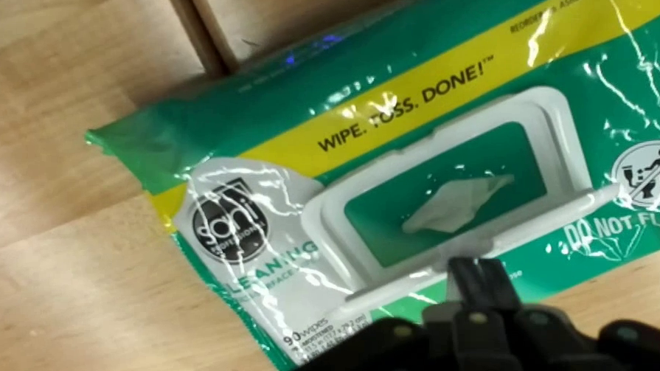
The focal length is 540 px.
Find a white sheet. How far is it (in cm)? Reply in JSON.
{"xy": [459, 204], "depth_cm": 21.5}
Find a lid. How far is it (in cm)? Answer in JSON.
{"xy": [530, 228], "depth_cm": 20.7}
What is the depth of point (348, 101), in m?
0.191
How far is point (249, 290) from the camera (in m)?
0.236
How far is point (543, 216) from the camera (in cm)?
20.7
